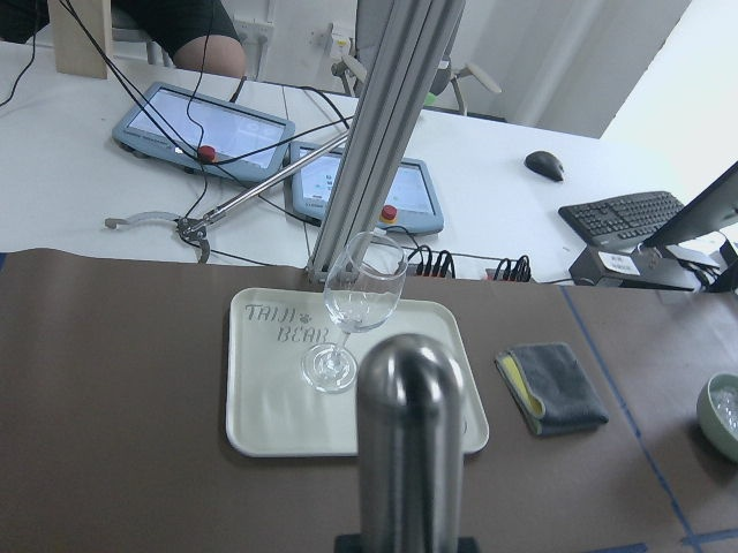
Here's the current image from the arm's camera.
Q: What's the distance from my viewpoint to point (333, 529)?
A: about 521 mm
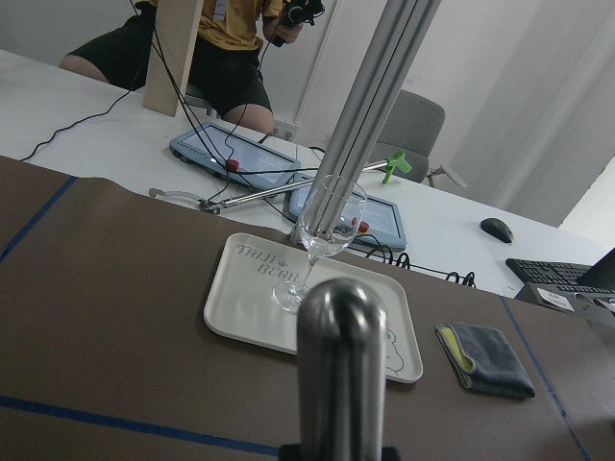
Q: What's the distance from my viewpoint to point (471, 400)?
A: about 613 mm
